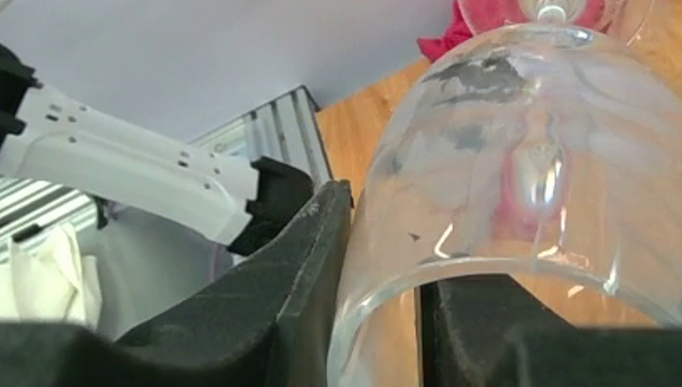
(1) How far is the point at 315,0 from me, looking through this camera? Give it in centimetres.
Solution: The point at 315,0 sits about 86.6 cm away.
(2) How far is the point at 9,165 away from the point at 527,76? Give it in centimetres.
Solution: Estimated: 49.9 cm.
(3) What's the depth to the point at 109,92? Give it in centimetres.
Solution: Close to 90.2 cm.
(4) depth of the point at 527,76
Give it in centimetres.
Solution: Maybe 12.6 cm.
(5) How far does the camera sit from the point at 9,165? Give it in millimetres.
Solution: About 544 mm from the camera.
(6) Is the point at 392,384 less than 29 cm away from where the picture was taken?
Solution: yes
